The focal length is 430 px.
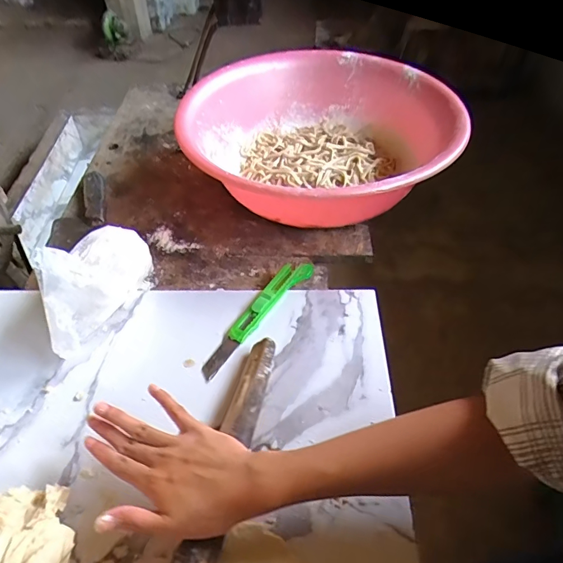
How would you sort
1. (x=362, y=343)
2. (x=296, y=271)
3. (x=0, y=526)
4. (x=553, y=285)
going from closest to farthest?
(x=0, y=526)
(x=362, y=343)
(x=296, y=271)
(x=553, y=285)

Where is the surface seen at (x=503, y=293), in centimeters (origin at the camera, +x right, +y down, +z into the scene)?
(83.8, 4.5, 162.6)

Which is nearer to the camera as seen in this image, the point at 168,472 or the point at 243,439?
the point at 168,472

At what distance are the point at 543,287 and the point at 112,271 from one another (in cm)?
160.6

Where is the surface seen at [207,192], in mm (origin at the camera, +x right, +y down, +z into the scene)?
(-116, -140, 677)

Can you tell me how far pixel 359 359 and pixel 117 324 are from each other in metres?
0.29

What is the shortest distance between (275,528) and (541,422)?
23.0 cm

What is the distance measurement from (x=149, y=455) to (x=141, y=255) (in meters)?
0.26

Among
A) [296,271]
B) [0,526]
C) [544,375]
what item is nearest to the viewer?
[544,375]

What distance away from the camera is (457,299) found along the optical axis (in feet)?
5.42

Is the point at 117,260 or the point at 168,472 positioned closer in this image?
the point at 168,472

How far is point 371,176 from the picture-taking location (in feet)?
2.23

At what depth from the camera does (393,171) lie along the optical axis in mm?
742

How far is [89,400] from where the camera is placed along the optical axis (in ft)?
1.48

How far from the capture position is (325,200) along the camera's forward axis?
51.2cm

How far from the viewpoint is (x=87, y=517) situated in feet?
1.24

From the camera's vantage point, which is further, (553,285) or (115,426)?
(553,285)

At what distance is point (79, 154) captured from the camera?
221.8cm

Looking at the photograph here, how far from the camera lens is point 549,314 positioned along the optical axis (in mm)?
1586

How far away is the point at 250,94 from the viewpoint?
0.72m

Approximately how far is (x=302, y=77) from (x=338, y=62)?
2.80 inches

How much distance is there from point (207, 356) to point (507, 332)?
1459mm

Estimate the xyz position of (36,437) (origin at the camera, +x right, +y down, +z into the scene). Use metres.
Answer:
(-0.242, 0.155, 0.428)
